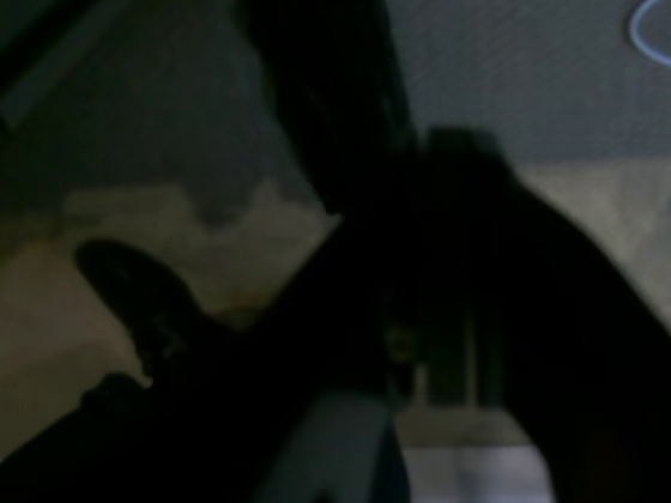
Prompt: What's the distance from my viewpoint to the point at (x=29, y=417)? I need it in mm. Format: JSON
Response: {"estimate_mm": 1155}

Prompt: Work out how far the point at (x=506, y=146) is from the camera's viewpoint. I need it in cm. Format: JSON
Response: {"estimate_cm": 68}

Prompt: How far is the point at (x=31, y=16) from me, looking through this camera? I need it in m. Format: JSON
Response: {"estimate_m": 0.23}

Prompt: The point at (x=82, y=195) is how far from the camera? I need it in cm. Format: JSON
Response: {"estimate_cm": 80}

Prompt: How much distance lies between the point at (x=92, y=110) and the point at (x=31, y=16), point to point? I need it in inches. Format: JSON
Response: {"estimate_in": 20}

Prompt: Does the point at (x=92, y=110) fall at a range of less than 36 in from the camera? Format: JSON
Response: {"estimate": true}

